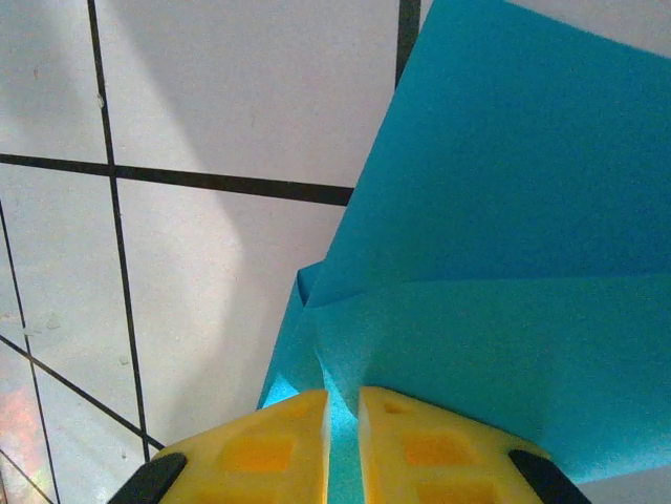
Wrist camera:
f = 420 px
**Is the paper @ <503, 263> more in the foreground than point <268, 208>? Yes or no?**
yes

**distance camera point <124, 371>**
roughly 15.6 cm

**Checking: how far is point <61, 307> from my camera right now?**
roughly 17.6 cm

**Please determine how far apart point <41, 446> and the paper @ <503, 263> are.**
roughly 27.7 cm

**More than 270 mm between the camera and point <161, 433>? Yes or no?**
no

